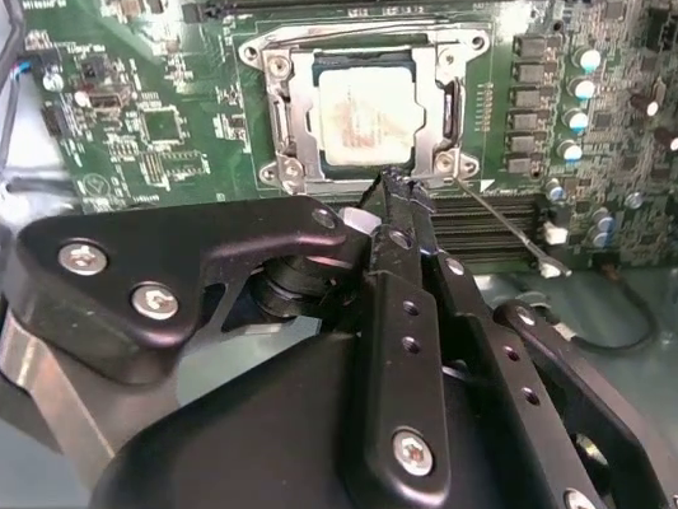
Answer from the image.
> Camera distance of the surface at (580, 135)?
Approximately 0.220 meters.
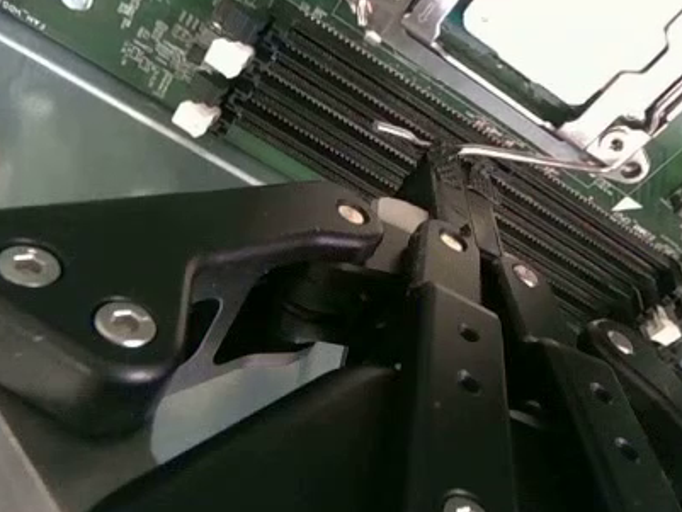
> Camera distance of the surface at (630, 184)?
Approximately 0.183 meters.
